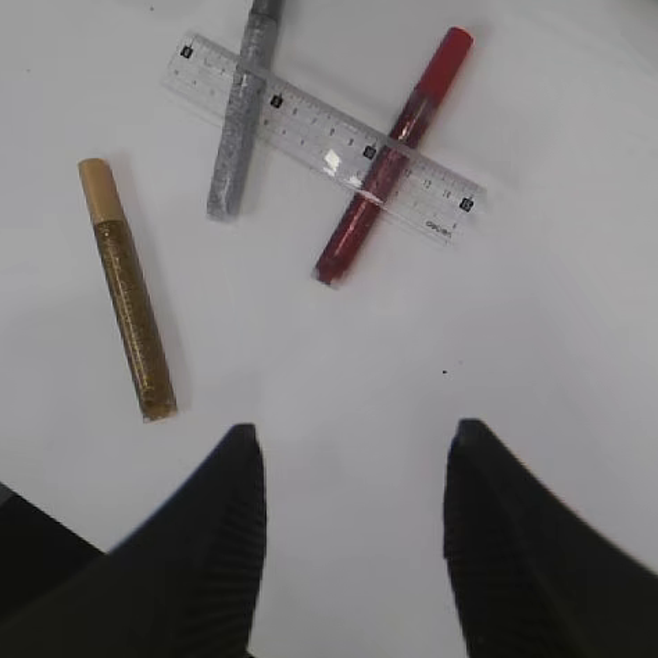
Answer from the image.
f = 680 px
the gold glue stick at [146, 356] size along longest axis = 13.0 cm
